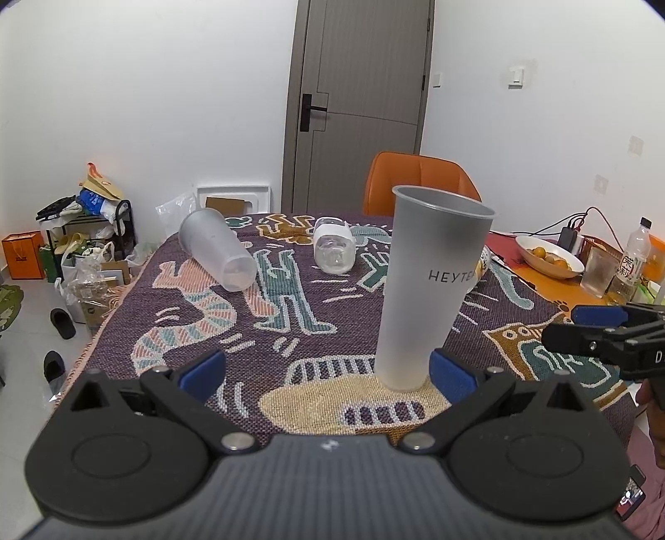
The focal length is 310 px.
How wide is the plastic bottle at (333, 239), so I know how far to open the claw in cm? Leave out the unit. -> 6.2
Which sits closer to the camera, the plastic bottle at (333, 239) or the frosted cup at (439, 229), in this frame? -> frosted cup
